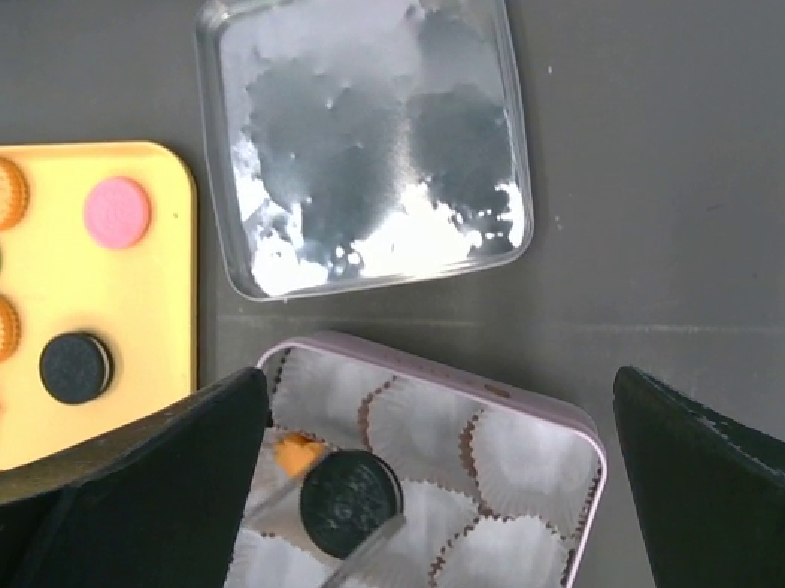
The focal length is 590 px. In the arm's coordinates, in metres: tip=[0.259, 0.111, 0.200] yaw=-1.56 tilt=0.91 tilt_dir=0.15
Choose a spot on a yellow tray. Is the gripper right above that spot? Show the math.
Yellow tray: at (130, 296)
Where the gripper would land: (499, 345)
Error right in the image ≈ -0.235 m
Error up in the image ≈ 0.028 m
Image right, in the arm's axes = (cos(yaw), sin(yaw)) = (cos(-1.56), sin(-1.56)) = (0.011, -1.000)
Image up, in the arm's axes = (-sin(yaw), cos(yaw)) = (1.000, 0.011)
Move = error right × image right + error up × image up = -0.235 × (0.011, -1.000) + 0.028 × (1.000, 0.011) = (0.025, 0.235) m
New position = tip + move = (0.259, 0.111) + (0.025, 0.235) = (0.284, 0.346) m
Length of the move = √(0.025² + 0.235²) = 0.236 m
Lined up (within 0.02 m)? 0.236 ≥ 0.02, so no
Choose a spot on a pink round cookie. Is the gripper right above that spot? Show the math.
Pink round cookie: at (117, 212)
Where the gripper would land: (499, 345)
Error right in the image ≈ -0.240 m
Error up in the image ≈ 0.080 m
Image right, in the arm's axes = (cos(yaw), sin(yaw)) = (cos(-1.56), sin(-1.56)) = (0.011, -1.000)
Image up, in the arm's axes = (-sin(yaw), cos(yaw)) = (1.000, 0.011)
Move = error right × image right + error up × image up = -0.240 × (0.011, -1.000) + 0.080 × (1.000, 0.011) = (0.077, 0.241) m
New position = tip + move = (0.259, 0.111) + (0.077, 0.241) = (0.336, 0.352) m
Length of the move = √(0.077² + 0.241²) = 0.253 m
Lined up (within 0.02 m)? 0.253 ≥ 0.02, so no
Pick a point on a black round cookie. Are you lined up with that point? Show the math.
Black round cookie: at (76, 358)
Where the gripper would land: (499, 345)
Error right in the image ≈ -0.264 m
Error up in the image ≈ -0.012 m
Image right, in the arm's axes = (cos(yaw), sin(yaw)) = (cos(-1.56), sin(-1.56)) = (0.011, -1.000)
Image up, in the arm's axes = (-sin(yaw), cos(yaw)) = (1.000, 0.011)
Move = error right × image right + error up × image up = -0.264 × (0.011, -1.000) + (-0.012) × (1.000, 0.011) = (-0.015, 0.264) m
New position = tip + move = (0.259, 0.111) + (-0.015, 0.264) = (0.244, 0.375) m
Length of the move = √((-0.015)² + 0.264²) = 0.264 m
Lined up (within 0.02 m)? 0.264 ≥ 0.02, so no
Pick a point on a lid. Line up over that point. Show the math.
Lid: at (366, 142)
Where the gripper would land: (499, 345)
Error right in the image ≈ -0.079 m
Error up in the image ≈ 0.118 m
Image right, in the arm's axes = (cos(yaw), sin(yaw)) = (cos(-1.56), sin(-1.56)) = (0.011, -1.000)
Image up, in the arm's axes = (-sin(yaw), cos(yaw)) = (1.000, 0.011)
Move = error right × image right + error up × image up = -0.079 × (0.011, -1.000) + 0.118 × (1.000, 0.011) = (0.117, 0.080) m
New position = tip + move = (0.259, 0.111) + (0.117, 0.080) = (0.376, 0.191) m
Length of the move = √(0.117² + 0.080²) = 0.142 m
Lined up already (within 0.02 m)? 0.142 ≥ 0.02, so no
